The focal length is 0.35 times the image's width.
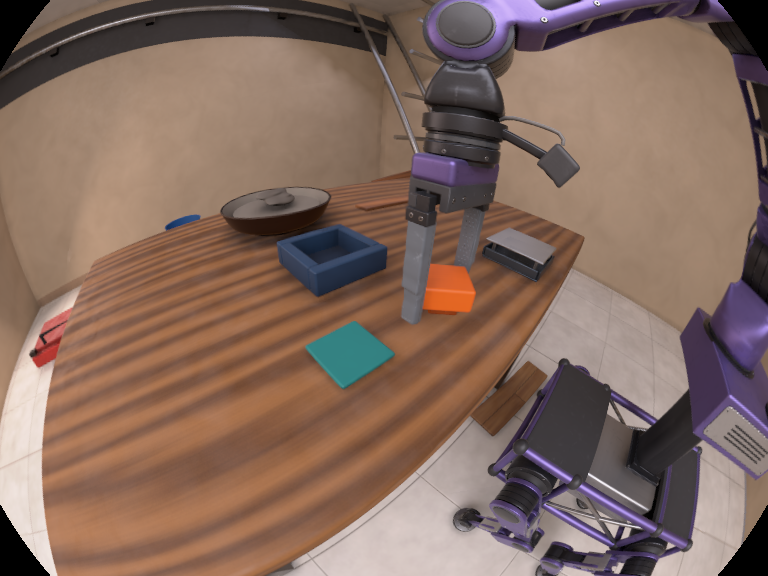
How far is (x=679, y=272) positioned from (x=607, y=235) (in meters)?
0.90

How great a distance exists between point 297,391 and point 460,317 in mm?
218

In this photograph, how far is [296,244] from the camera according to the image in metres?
0.42

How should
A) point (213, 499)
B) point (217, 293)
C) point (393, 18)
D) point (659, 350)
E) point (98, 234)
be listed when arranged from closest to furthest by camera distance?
point (213, 499), point (217, 293), point (659, 350), point (98, 234), point (393, 18)

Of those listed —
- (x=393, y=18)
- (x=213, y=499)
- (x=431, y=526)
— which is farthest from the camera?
(x=393, y=18)

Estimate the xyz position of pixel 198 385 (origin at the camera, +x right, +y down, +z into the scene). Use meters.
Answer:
(-0.190, 0.100, 0.213)

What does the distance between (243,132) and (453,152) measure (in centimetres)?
313.9

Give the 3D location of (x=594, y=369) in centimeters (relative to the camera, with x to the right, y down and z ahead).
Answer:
(128.3, 49.7, 120.9)

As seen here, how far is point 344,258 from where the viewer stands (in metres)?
0.36

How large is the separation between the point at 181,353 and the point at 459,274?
1.071 ft

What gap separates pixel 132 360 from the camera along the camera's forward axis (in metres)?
0.21

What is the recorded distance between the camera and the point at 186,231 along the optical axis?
549 millimetres

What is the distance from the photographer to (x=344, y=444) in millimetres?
189

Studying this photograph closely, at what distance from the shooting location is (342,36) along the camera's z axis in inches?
91.68

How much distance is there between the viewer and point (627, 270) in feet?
6.06

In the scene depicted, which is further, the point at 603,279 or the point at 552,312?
the point at 603,279

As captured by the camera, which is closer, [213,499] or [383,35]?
[213,499]

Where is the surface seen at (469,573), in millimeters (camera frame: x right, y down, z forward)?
(278, 927, 466)

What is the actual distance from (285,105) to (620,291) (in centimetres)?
422.6

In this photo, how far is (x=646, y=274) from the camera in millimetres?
1687

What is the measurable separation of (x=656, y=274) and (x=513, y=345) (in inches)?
110.59

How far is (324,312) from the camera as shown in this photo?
328 millimetres

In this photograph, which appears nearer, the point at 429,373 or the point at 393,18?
the point at 429,373
